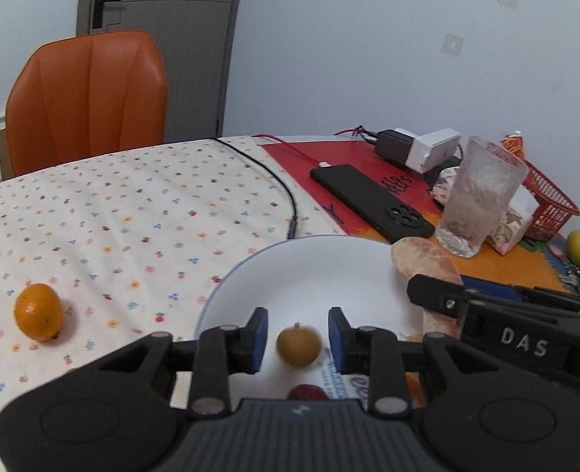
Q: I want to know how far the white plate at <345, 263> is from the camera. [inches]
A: Approximately 9.4 inches
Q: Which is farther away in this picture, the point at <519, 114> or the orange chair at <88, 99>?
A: The orange chair at <88, 99>
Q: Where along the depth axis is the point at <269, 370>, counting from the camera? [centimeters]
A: Approximately 18.1 centimeters
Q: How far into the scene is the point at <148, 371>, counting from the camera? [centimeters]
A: Approximately 7.2 centimeters
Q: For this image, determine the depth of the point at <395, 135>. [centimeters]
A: Approximately 47.4 centimeters
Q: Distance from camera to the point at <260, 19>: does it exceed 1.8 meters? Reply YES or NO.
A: NO
